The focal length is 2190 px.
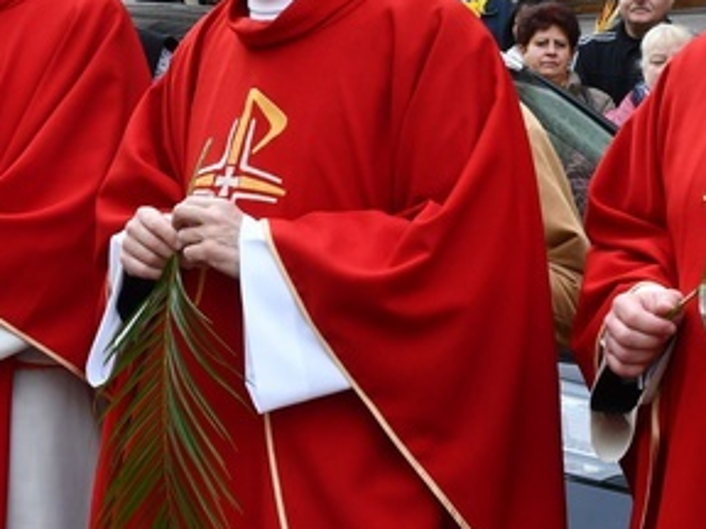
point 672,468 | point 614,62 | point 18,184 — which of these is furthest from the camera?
point 614,62

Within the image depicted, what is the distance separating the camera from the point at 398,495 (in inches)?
138

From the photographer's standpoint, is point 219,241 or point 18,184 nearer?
point 219,241

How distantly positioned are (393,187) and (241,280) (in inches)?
12.4

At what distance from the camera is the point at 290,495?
3.53 m

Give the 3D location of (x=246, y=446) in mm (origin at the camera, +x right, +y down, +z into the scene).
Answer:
(-176, 301, 3609)

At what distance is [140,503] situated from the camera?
3547 millimetres

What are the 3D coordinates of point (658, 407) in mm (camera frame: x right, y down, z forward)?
(473, 222, 3395)

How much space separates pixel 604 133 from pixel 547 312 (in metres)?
2.37

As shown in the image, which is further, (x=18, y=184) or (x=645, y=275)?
(x=18, y=184)

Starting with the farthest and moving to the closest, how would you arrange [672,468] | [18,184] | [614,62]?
[614,62], [18,184], [672,468]

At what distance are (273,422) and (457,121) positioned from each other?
57 centimetres

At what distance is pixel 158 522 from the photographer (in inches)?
138

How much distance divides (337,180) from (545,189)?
90cm

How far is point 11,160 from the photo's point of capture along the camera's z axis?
4.23m

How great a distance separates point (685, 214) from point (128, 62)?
1.37m

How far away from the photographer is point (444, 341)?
3.48 meters

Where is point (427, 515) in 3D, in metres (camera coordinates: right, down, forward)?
(0.12, 0.40, 3.50)

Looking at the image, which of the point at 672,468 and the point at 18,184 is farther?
the point at 18,184

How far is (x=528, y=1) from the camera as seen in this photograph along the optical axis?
358 inches

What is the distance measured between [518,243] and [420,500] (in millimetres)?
443

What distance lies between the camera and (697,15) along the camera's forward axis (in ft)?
37.0

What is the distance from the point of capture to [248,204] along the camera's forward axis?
3.65 metres
